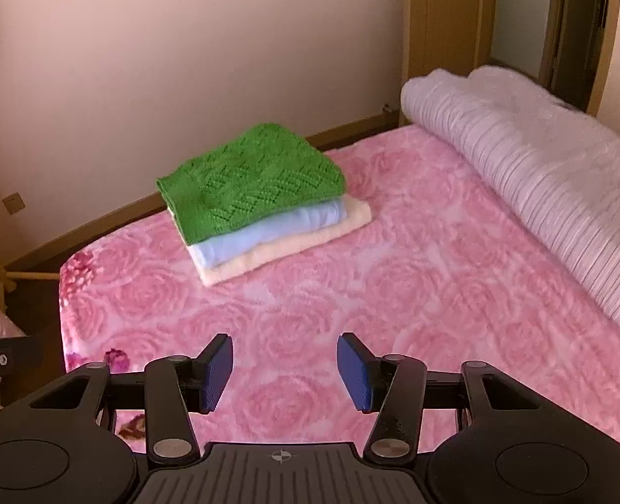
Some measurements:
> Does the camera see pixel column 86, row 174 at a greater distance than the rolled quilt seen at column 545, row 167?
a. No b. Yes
b
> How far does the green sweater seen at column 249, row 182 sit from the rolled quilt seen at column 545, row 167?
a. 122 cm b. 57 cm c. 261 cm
b
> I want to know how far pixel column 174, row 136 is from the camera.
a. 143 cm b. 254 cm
a
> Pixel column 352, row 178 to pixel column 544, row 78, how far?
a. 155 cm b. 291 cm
b
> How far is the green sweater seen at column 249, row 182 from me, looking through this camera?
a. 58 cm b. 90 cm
a
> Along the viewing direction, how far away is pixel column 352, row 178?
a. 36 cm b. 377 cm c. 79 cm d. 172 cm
c
